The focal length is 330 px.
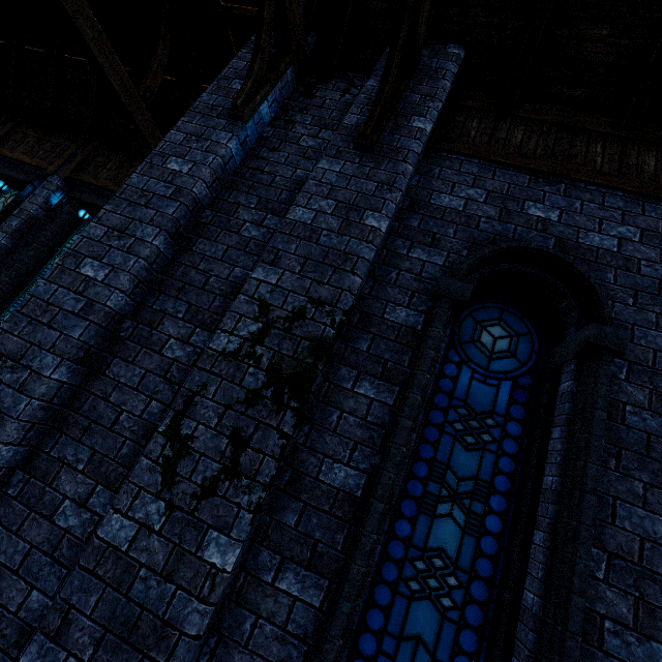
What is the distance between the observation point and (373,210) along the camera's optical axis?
327cm

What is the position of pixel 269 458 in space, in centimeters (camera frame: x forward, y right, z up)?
(241, -45, -93)

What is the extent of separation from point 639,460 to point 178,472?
344cm

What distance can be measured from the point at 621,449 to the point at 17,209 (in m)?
12.1

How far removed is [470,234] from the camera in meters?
3.43

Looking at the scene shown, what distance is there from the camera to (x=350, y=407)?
2801mm

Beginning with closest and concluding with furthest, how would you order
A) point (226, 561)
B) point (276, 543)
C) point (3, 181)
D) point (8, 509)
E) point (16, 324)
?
point (226, 561) → point (276, 543) → point (8, 509) → point (16, 324) → point (3, 181)

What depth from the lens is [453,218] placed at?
3525mm

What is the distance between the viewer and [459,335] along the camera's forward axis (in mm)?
3465

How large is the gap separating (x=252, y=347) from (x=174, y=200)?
1.96 meters

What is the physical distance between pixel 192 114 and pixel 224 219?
1533 millimetres

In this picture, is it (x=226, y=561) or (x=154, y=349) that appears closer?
(x=226, y=561)

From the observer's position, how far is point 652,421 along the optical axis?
2.60 metres

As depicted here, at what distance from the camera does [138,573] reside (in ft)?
7.13

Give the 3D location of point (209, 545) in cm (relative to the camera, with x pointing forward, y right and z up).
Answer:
(221, -81, -143)

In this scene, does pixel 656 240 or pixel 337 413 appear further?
pixel 656 240

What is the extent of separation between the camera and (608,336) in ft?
8.51

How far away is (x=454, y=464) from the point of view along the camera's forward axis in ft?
9.77

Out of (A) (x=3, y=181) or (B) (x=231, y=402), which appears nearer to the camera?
(B) (x=231, y=402)

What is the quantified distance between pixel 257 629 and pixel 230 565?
1.67 ft

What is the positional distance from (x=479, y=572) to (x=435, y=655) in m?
0.66

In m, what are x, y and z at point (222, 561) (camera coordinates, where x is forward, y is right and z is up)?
(2.17, -0.71, -1.51)

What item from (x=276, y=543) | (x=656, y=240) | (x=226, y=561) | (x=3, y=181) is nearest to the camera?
(x=226, y=561)
